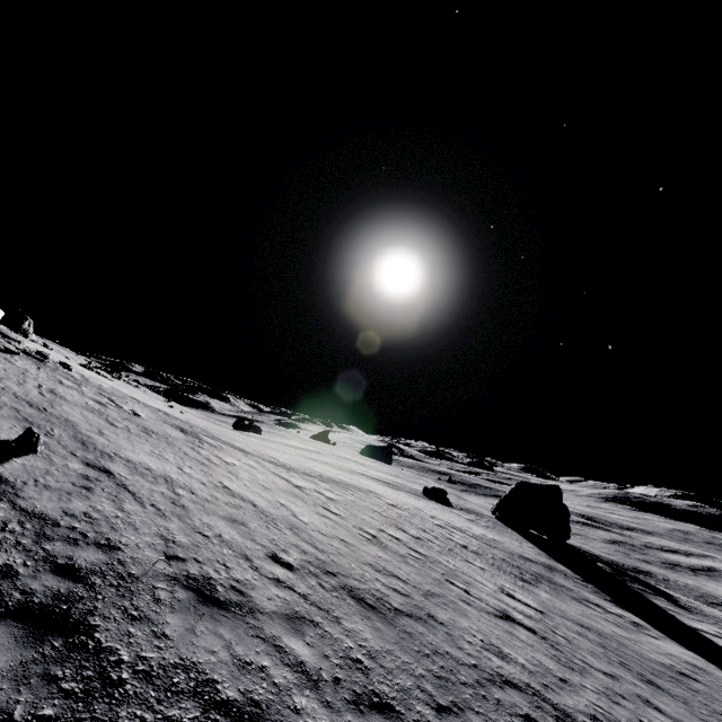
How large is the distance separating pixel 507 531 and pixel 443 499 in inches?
393

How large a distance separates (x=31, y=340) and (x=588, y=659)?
38.0 metres

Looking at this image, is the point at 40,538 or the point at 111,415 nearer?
the point at 40,538

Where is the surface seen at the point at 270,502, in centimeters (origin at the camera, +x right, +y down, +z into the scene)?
(-346, 540, 1377)

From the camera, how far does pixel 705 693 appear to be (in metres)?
13.5

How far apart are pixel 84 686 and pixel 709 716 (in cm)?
1742

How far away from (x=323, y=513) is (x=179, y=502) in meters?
6.54

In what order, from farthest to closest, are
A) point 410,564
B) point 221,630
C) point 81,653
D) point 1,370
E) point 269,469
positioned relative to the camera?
point 269,469 → point 1,370 → point 410,564 → point 221,630 → point 81,653

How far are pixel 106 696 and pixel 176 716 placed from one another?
0.88 m

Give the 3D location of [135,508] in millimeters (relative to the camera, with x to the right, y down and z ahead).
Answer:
(-5640, 3689, 9047)

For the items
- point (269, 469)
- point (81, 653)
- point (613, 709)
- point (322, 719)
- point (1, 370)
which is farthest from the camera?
point (269, 469)

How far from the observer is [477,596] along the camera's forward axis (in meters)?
13.0

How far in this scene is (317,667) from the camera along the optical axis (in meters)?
6.28

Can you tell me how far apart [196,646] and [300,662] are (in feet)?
5.85

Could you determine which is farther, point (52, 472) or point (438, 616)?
point (438, 616)

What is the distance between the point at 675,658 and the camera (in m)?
16.5

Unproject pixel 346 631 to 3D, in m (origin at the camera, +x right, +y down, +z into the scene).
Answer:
(-0.30, 5.74, 7.66)

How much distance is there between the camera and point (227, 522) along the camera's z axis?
10.4m

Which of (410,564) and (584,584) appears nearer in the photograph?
(410,564)

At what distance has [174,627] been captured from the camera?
19.2 ft

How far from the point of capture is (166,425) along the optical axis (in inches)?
760

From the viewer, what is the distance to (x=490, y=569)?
17922mm

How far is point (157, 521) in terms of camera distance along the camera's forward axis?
8.84 metres
